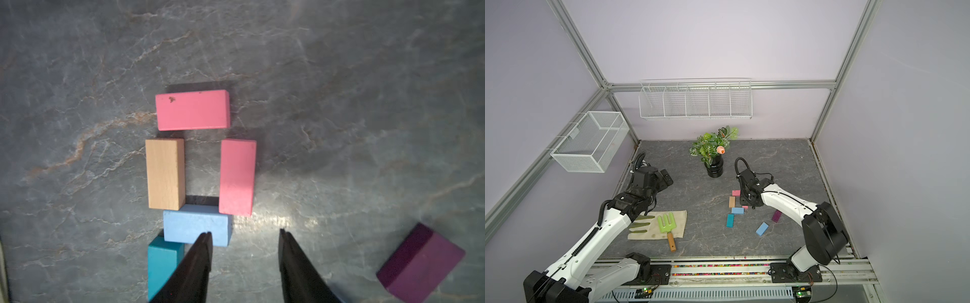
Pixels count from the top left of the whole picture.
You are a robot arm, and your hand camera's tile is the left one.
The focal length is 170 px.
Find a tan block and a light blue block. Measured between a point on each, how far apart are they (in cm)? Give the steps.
Tan block: pixel (164, 174), depth ≈ 15.1 cm
Light blue block: pixel (195, 224), depth ≈ 15.3 cm
Gap across the image ≈ 5.1 cm
Depth gap = 15.3 − 15.1 = 0.2 cm
Total distance = √(gap across the image² + depth gap²) = √(5.1² + 0.2²) = 5.1 cm
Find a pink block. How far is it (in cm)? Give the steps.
Position in the image: (192, 109)
Edges: (156, 113), (230, 108)
Span in the image = √((230 − 156)² + (113 − 108)²) = 74 px
Real span ≈ 6.2 cm
Distance = focal length × real span ÷ span in the image = 170 × 6.2 ÷ 74 = 14.2 cm
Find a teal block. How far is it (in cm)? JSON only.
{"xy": [161, 264], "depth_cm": 16.2}
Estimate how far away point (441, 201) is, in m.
0.142
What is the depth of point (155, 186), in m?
0.153
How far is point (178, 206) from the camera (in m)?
0.155
